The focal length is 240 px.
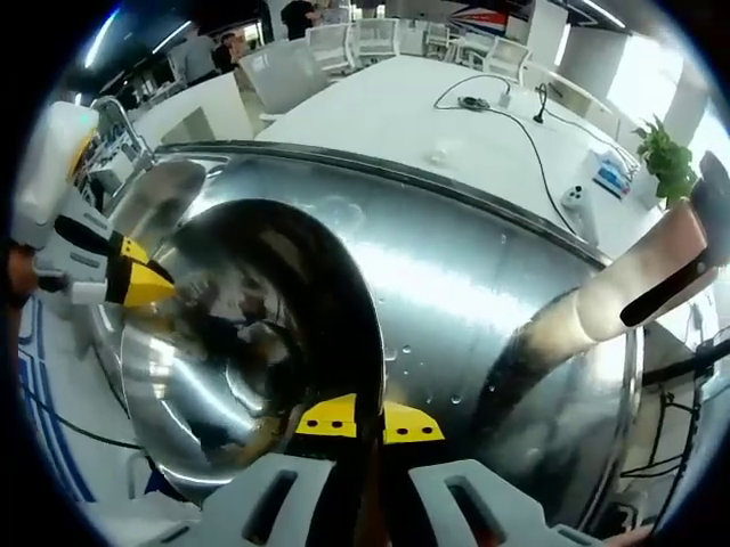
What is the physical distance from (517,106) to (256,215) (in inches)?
34.98

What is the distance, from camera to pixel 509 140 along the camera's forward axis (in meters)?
0.423

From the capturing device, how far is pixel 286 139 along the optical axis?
0.409 metres

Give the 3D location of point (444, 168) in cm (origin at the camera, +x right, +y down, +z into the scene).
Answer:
(11.3, -18.8, 35.8)

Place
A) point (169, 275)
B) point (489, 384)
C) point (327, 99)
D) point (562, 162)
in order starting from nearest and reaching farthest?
1. point (169, 275)
2. point (489, 384)
3. point (562, 162)
4. point (327, 99)

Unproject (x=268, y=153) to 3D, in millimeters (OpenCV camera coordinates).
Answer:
(-169, -202, 314)

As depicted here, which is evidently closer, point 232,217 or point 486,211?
point 232,217

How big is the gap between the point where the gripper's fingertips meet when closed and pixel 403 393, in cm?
5.7

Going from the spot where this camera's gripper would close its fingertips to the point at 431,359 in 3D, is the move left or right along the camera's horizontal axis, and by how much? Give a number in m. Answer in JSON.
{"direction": "right", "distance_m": 0.034}

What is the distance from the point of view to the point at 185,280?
0.142 m

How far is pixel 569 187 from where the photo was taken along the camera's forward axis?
363 millimetres

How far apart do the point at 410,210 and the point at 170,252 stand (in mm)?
234

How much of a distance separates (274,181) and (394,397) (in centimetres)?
29.3

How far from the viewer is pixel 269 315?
0.161 meters

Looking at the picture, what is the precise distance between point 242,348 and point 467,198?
0.274 meters

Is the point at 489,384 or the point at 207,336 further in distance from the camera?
the point at 489,384

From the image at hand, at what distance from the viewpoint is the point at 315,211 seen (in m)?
0.256

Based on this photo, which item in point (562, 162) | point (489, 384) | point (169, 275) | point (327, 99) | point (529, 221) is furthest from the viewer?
point (327, 99)

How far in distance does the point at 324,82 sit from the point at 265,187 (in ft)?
4.032

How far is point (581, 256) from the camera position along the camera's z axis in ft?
0.757

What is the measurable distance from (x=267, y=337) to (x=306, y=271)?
0.061 metres

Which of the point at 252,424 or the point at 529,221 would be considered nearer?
the point at 252,424

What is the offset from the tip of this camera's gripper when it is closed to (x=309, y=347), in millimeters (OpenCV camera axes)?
(-57, -11, 29)

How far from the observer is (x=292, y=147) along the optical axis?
1.013 ft

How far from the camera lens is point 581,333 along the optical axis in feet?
0.620

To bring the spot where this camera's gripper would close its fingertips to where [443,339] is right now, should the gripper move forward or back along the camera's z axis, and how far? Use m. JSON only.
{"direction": "forward", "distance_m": 0.065}

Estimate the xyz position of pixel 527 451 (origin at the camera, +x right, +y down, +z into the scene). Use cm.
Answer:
(13.5, 15.2, 14.2)
